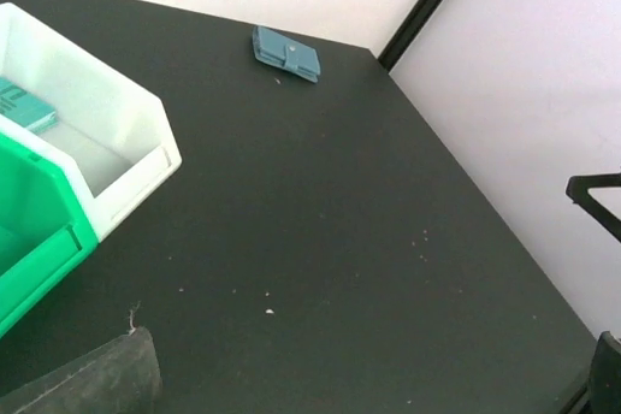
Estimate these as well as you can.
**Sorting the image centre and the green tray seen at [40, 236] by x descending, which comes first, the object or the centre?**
the centre

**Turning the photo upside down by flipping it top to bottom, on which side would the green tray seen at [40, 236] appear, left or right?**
left

